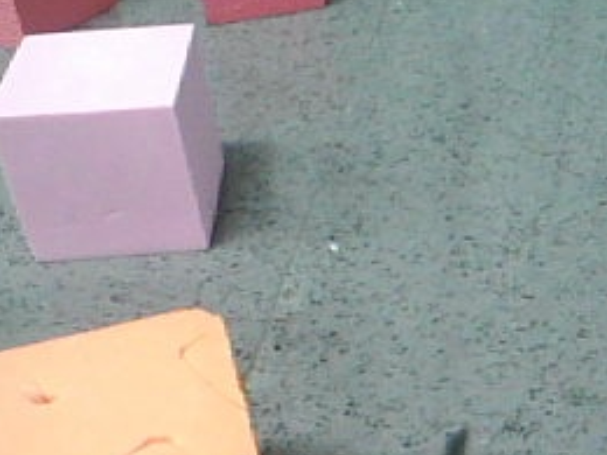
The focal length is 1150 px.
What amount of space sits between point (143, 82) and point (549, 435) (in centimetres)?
18.0

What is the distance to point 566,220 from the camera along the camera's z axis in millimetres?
406

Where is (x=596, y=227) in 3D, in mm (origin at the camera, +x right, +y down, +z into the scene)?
(104, 0, 401)

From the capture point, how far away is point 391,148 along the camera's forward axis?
460 millimetres

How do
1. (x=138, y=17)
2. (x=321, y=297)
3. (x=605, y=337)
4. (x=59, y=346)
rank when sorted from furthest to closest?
(x=138, y=17) → (x=321, y=297) → (x=605, y=337) → (x=59, y=346)

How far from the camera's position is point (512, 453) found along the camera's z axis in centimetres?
31.8

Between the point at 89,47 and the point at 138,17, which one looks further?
the point at 138,17

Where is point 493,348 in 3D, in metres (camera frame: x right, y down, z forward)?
(0.059, 0.038, 0.355)

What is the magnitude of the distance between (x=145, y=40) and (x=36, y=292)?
0.10 metres

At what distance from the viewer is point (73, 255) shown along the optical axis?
16.54 inches

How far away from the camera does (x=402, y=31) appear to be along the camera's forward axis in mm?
543

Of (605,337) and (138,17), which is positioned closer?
(605,337)

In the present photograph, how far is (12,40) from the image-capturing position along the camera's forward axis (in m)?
0.57

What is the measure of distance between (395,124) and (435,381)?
0.510 feet

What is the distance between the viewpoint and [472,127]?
1.531 ft

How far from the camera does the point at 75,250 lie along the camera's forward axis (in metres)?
0.42

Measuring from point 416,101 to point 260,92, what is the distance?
70 millimetres

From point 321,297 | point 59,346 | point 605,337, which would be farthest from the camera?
point 321,297

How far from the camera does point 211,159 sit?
433 millimetres

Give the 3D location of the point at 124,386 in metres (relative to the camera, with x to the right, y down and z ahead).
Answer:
(-0.042, 0.037, 0.273)

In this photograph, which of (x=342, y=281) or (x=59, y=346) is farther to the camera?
(x=342, y=281)

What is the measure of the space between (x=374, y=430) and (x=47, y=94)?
161mm

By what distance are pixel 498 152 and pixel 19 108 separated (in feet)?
0.58
